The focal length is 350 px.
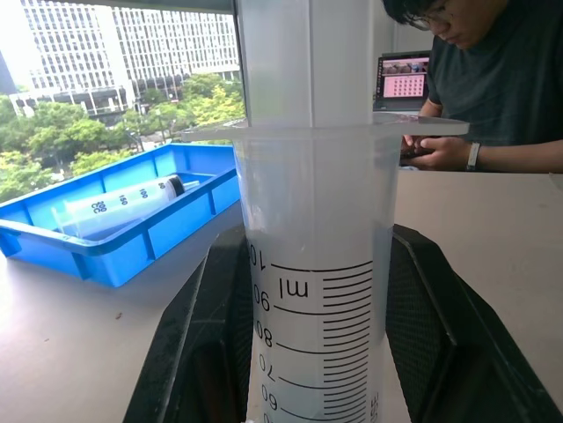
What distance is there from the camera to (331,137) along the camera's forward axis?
0.213ft

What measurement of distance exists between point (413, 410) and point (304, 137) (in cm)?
5.9

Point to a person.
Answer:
[493,78]

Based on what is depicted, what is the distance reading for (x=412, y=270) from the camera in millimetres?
73

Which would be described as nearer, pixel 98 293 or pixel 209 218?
pixel 98 293

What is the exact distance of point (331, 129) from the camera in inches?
2.56

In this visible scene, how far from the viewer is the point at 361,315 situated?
7.8 centimetres

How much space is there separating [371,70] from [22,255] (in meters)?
0.442

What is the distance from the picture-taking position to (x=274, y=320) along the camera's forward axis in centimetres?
8.1

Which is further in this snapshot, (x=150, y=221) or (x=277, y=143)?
(x=150, y=221)

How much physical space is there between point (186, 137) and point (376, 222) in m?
0.045

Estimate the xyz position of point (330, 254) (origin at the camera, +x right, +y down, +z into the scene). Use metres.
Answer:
(0.010, 0.008, 0.072)

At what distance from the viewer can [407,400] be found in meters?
0.075

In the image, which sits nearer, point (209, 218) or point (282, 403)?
point (282, 403)

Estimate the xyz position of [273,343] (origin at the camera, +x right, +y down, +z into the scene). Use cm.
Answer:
(-0.2, 3.1, 8.4)

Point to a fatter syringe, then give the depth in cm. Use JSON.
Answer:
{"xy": [123, 204], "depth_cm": 40.6}

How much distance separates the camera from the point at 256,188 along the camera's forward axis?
0.245ft

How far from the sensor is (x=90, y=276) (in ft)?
1.068
